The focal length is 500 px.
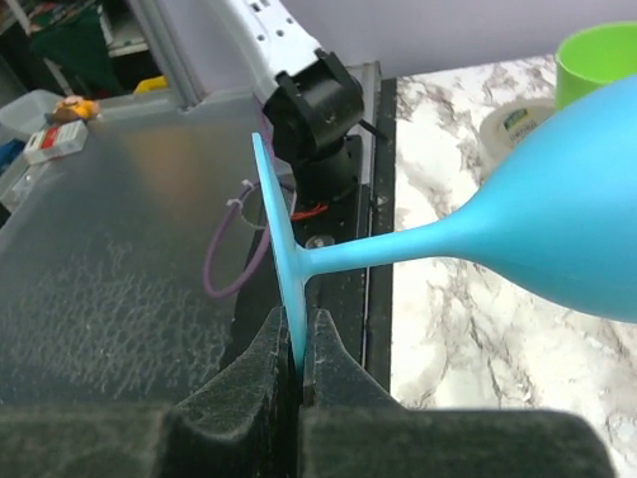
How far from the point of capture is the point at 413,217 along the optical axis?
1.668 feet

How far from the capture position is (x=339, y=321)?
44.0 cm

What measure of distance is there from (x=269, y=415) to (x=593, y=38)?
1.303 feet

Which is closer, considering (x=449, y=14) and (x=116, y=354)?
(x=116, y=354)

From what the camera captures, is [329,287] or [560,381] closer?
[560,381]

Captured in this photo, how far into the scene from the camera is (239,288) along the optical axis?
492 millimetres

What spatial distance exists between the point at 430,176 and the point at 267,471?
0.515 meters

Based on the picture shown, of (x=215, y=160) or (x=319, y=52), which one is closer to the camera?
(x=319, y=52)

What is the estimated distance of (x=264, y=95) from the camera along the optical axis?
468mm

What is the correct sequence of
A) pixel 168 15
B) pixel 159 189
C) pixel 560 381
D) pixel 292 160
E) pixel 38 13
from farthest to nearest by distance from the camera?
pixel 38 13 → pixel 168 15 → pixel 159 189 → pixel 292 160 → pixel 560 381

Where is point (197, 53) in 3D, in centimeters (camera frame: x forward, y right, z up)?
(76.9, -18.5, 28.3)

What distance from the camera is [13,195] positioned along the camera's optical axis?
0.723 meters

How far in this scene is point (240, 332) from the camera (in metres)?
0.454

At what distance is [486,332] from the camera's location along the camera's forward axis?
1.300ft

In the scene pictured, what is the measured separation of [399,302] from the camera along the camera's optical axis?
17.24 inches

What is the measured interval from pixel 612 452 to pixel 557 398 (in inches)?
1.80

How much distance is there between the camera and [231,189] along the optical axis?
0.614 meters

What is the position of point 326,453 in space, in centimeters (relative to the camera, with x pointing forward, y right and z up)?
(3.0, 0.1, -1.3)

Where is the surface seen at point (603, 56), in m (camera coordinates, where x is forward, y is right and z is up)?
(0.369, 0.212, 0.136)

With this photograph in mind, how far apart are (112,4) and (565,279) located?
256.4 cm

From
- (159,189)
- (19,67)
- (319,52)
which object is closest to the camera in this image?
(319,52)

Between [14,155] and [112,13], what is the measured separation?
0.784 meters

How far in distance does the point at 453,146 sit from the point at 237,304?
1.002ft
